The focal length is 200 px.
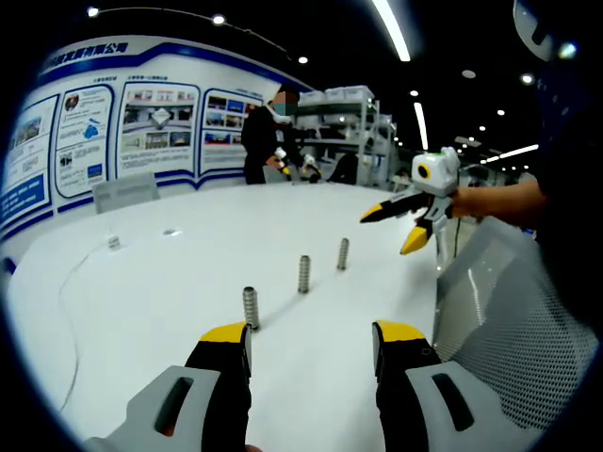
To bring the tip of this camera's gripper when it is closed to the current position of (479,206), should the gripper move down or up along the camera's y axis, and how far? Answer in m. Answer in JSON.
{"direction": "up", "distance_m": 0.103}

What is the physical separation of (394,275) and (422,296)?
7.4 cm

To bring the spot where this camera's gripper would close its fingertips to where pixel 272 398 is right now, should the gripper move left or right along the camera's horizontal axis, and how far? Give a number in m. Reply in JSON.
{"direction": "left", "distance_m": 0.034}

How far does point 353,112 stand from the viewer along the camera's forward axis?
8.146ft

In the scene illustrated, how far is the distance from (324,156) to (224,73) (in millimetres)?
1914

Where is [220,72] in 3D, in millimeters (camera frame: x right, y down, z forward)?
(-1095, -1994, 1724)

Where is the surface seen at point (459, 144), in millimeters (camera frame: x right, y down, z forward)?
(3809, -2182, 3592)

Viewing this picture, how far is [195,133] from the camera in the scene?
1851 mm

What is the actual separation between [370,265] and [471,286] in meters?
0.203

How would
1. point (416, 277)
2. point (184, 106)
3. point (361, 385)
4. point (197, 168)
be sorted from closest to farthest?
point (361, 385), point (416, 277), point (184, 106), point (197, 168)

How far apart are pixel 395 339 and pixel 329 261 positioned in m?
0.303

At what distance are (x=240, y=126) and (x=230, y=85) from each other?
2.056 feet

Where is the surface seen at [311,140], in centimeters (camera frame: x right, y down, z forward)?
(4.8, -113.6, 232.6)

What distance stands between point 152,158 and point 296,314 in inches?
87.75

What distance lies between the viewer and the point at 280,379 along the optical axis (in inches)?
5.90

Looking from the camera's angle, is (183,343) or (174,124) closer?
(183,343)

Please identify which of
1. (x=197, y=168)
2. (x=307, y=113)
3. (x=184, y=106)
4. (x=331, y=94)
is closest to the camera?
(x=184, y=106)

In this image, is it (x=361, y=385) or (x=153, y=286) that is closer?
(x=361, y=385)

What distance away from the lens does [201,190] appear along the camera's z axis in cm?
218.0

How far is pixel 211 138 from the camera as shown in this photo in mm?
2054

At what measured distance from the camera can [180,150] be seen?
177.3 centimetres

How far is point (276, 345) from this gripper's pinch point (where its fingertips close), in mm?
106

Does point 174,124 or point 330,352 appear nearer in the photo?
point 330,352

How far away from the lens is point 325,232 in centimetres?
54.2

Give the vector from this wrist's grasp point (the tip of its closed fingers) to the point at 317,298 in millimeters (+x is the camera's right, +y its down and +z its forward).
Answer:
(10, 37, 160)

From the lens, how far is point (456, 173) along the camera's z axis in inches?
9.80

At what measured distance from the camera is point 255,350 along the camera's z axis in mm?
179
